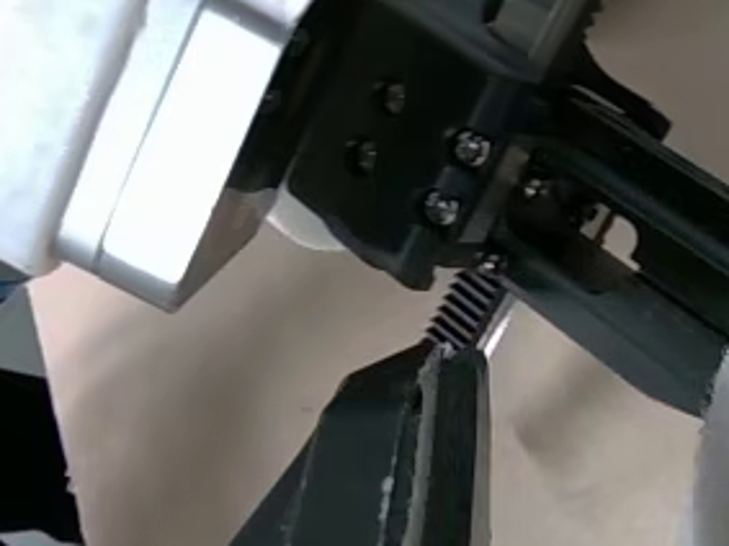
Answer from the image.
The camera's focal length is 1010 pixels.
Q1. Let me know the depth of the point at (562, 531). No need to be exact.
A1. around 19 centimetres

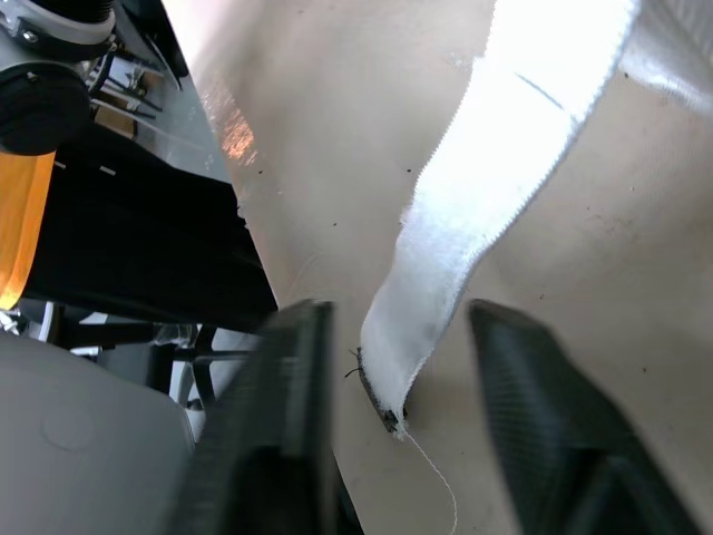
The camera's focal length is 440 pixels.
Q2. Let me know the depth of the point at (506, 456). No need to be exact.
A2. around 7 centimetres

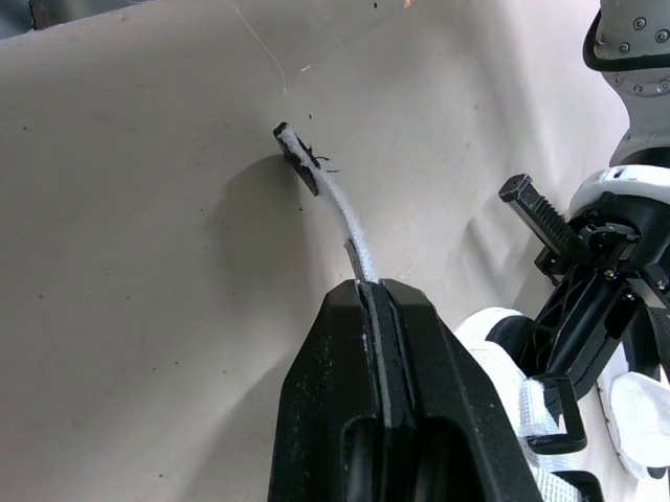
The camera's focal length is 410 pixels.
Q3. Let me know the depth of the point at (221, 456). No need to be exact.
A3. around 10 centimetres

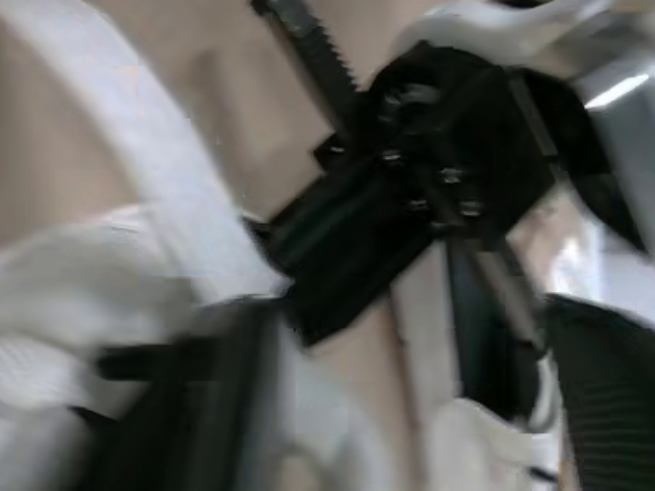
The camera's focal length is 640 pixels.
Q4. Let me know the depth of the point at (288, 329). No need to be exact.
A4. around 9 centimetres

